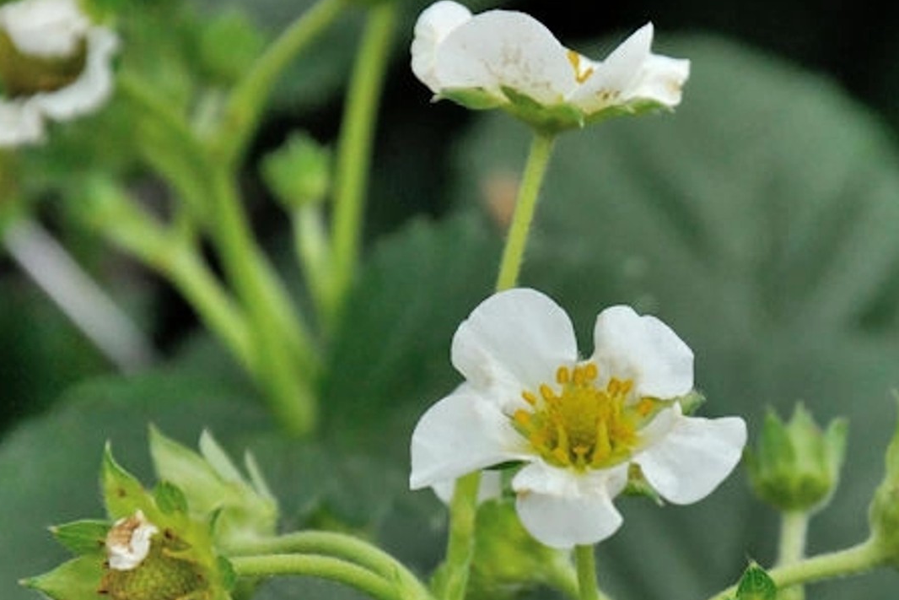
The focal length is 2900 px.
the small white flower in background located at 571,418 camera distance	10.2 inches
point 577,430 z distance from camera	10.2 inches
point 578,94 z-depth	10.3 inches
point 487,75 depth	10.3 inches
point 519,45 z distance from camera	10.1 inches
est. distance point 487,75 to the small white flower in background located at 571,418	1.3 inches
